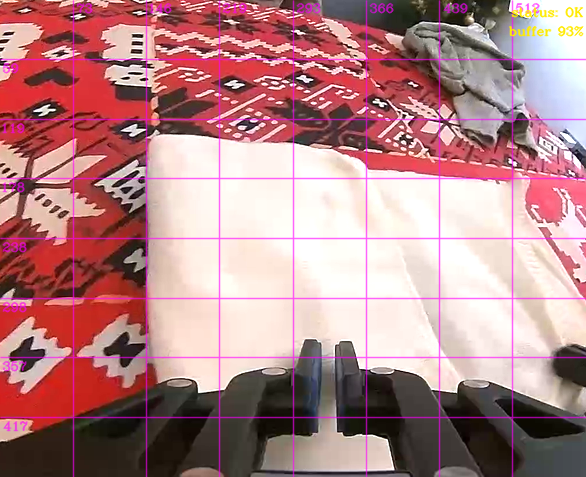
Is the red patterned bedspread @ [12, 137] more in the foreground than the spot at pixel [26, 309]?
No.
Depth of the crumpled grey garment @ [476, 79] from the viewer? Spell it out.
Forty-seven centimetres.
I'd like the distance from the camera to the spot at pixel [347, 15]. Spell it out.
One hundred fifty-five centimetres.
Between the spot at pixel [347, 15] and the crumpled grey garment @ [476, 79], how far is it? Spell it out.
One hundred twenty-nine centimetres.
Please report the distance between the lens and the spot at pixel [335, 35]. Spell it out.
Fifty centimetres.
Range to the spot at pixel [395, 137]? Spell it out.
Thirty-six centimetres.
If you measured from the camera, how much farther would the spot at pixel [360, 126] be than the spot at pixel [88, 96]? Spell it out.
Eight centimetres.
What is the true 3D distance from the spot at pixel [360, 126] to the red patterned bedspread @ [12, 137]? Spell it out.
Twenty-seven centimetres.
